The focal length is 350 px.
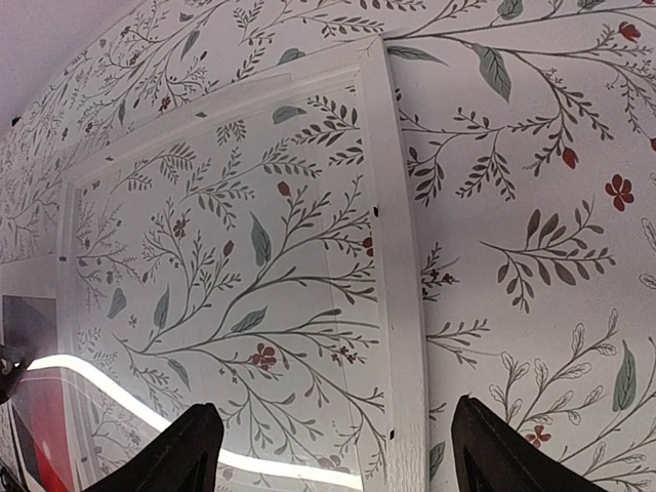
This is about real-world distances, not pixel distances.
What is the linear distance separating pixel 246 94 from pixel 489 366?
217mm

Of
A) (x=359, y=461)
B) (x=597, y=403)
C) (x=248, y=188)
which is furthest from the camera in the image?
(x=248, y=188)

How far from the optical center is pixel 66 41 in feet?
1.165

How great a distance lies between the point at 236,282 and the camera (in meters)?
0.203

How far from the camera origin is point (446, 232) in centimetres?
16.0

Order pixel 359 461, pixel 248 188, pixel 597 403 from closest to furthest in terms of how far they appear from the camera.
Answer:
pixel 597 403, pixel 359 461, pixel 248 188

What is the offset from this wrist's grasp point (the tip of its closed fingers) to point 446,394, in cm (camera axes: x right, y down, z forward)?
(5.4, 1.9, 5.8)

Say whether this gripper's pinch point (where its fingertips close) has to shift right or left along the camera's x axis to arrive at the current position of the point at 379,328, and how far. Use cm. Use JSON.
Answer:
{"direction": "right", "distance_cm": 2.3}

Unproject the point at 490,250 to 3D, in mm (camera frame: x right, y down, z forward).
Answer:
(75, 3, 152)

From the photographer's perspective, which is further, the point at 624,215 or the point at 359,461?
the point at 359,461

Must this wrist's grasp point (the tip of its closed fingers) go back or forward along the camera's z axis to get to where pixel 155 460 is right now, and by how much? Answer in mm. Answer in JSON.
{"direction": "back", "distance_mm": 33}

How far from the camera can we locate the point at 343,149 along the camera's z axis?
186mm

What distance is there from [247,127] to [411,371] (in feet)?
0.571

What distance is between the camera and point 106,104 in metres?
0.299

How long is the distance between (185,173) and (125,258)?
0.089 meters

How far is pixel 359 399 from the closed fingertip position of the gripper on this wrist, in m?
0.079

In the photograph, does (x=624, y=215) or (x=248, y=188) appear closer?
(x=624, y=215)

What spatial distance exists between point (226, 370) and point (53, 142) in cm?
39.7

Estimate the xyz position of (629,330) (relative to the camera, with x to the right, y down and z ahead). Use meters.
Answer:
(0.142, 0.041, 0.119)

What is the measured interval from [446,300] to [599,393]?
0.303 ft

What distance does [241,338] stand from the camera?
19.7 cm

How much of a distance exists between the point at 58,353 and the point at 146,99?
11.07 inches

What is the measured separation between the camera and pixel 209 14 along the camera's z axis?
25.1cm

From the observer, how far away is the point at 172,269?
225 millimetres

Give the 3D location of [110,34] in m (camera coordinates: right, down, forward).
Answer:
(-0.283, -0.270, 0.332)

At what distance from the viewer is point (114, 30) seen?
329mm

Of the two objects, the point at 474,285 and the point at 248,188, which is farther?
the point at 248,188
